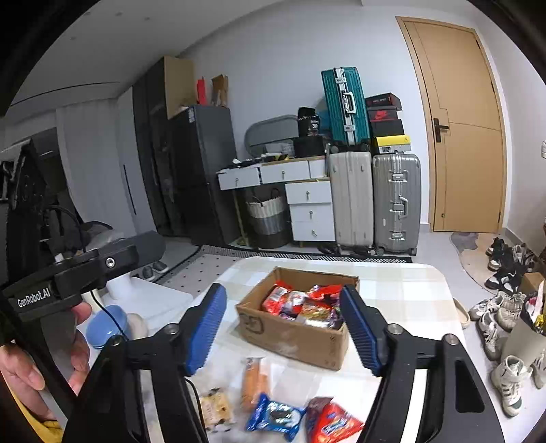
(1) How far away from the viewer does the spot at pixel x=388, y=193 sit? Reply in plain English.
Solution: 1.41 metres.
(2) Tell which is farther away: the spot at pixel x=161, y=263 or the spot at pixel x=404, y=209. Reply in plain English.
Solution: I'd go with the spot at pixel x=161, y=263.
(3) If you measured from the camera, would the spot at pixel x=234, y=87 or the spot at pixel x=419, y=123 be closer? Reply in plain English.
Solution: The spot at pixel x=419, y=123, it seems.
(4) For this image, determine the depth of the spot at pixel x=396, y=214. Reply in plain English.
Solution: About 1.44 metres.
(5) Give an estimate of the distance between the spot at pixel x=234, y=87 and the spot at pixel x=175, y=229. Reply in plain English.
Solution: ~2.04 metres
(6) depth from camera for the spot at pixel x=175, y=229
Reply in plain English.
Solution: Its depth is about 2.65 metres.
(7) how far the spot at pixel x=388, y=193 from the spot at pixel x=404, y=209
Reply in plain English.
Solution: It comes to 0.18 metres.
